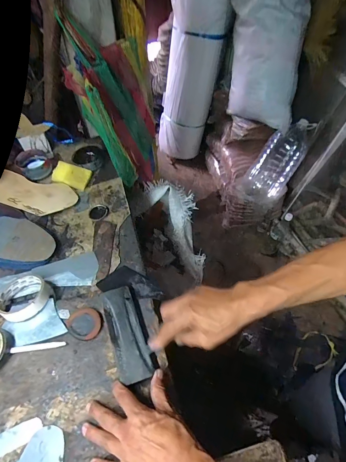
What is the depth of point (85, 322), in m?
0.456
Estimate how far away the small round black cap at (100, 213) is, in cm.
61.8
